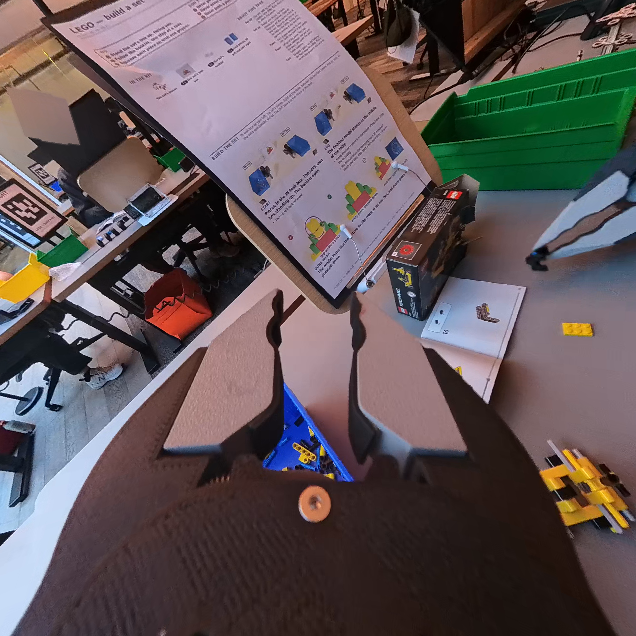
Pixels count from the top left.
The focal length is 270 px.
| depth of the yellow model @ 588,488 | 23.0 cm |
| the blue bin @ 302,447 distance from viewpoint | 35.4 cm |
| measured distance the blue bin @ 302,447 to the spot at 277,186 | 34.3 cm |
| depth of the spot at 162,507 | 5.2 cm |
| depth of the spot at 277,186 | 34.4 cm |
| depth reading for the spot at 164,493 | 5.5 cm |
